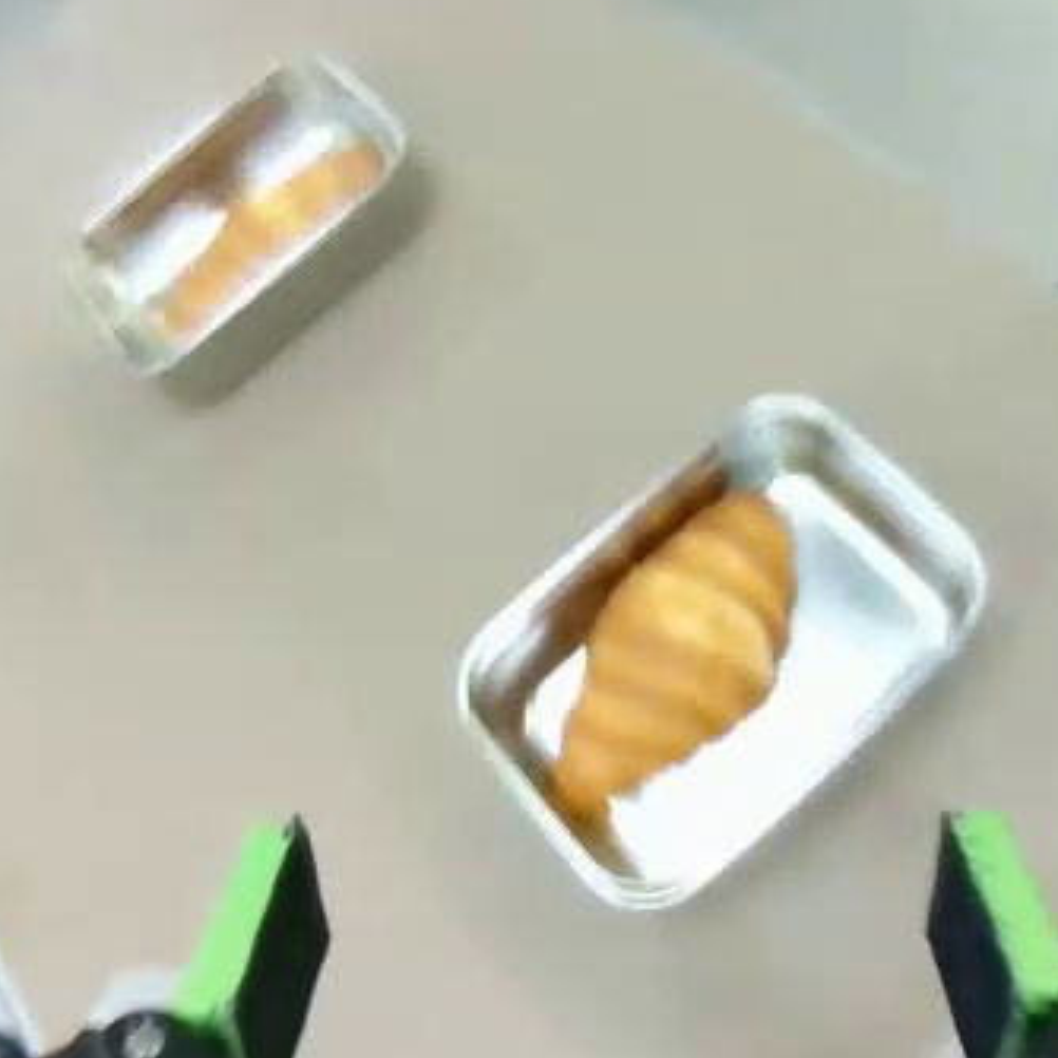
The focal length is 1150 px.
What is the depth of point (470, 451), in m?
0.535
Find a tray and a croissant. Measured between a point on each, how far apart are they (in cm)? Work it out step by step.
Tray: pixel (894, 581), depth ≈ 45.8 cm
Croissant: pixel (688, 638), depth ≈ 43.0 cm
Difference across the image ≈ 9.1 cm
Depth difference = 45.8 - 43.0 = 2.8 cm
Straight-line distance = √(difference across the image² + depth difference²) = √(9.1² + 2.8²) = 9.5 cm
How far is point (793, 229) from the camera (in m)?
0.531
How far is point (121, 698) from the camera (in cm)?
54.0
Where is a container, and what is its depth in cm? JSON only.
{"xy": [274, 204], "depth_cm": 57.0}
